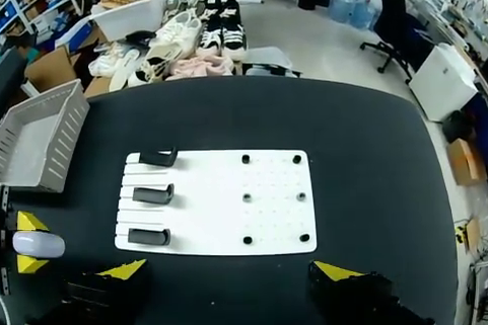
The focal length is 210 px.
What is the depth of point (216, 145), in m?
0.347
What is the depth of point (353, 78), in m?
1.448
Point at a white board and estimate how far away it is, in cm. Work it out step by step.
Pixel: (209, 217)
Endpoints: (215, 151), (215, 254)
Span in the image = 254 - 151 = 103 px
Actual span ≈ 15.6 cm
Distance = focal length × actual span / span in the image = 210 × 15.6 / 103 = 31.8 cm
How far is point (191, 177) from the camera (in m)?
0.319
